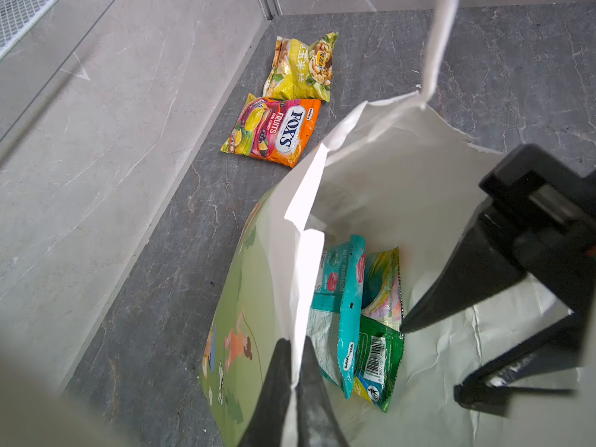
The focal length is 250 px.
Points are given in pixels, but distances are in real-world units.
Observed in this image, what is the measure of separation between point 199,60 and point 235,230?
13.77 inches

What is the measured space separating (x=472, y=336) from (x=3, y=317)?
57.4 centimetres

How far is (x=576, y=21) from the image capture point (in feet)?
1.251

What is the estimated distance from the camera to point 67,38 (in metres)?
0.324

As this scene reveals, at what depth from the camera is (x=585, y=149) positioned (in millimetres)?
321

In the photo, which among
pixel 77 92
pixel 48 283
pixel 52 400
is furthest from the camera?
pixel 52 400

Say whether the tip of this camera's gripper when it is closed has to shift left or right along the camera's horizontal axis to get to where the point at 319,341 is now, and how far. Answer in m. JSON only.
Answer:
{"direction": "right", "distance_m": 0.020}

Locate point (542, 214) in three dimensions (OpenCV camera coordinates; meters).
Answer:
(0.090, -0.003, 0.093)

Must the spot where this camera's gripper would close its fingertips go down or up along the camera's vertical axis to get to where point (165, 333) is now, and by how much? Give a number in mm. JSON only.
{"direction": "down", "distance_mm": 114}

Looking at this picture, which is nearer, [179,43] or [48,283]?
[48,283]

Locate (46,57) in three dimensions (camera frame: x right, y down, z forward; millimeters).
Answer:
(-328, -202, 312)

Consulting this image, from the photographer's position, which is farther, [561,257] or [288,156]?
[288,156]

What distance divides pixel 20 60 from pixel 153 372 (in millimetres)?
423

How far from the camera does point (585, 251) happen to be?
7.9 centimetres

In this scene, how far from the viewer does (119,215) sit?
0.444 m

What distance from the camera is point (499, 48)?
0.403 m

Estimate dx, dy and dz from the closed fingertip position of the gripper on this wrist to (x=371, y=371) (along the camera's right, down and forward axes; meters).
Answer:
(0.066, 0.075, 0.129)

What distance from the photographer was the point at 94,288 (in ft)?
1.447

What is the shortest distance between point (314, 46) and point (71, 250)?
52.9cm

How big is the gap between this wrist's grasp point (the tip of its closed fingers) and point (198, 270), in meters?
0.362

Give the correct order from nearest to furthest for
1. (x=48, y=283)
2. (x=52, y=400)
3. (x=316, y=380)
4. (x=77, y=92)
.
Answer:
(x=316, y=380), (x=77, y=92), (x=48, y=283), (x=52, y=400)

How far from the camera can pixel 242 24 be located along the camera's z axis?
22.72 inches

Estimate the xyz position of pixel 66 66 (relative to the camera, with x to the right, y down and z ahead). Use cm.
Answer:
(-31.9, -20.2, 33.1)

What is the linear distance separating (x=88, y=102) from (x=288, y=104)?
31.3cm

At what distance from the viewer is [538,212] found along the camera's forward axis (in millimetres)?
92

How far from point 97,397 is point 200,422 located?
18.7 centimetres

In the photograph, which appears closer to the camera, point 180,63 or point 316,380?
point 316,380
